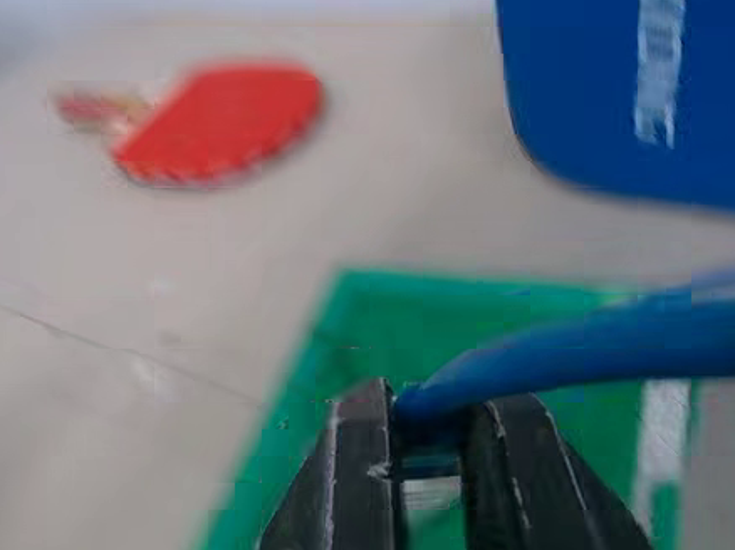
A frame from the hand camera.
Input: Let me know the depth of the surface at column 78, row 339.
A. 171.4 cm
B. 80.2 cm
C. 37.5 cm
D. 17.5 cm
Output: C
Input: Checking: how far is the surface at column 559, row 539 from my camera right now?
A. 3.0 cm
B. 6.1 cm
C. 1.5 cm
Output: B
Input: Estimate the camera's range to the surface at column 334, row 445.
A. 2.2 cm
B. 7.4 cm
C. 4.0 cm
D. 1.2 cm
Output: B
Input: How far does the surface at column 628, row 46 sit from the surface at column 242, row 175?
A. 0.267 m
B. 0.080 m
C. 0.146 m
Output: A
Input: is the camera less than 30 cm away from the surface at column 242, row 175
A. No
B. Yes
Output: A
